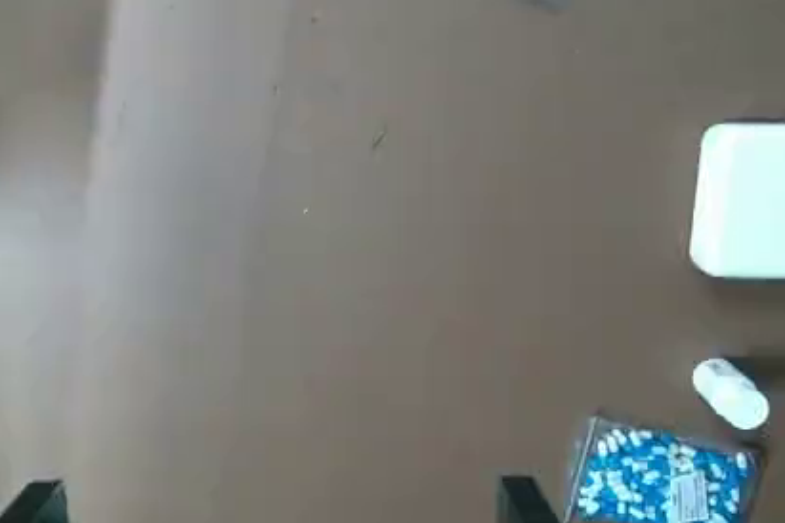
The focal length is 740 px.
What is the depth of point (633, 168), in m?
0.541
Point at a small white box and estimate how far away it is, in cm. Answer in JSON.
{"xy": [761, 167], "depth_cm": 50.4}
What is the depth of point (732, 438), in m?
0.580
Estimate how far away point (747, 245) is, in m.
0.516
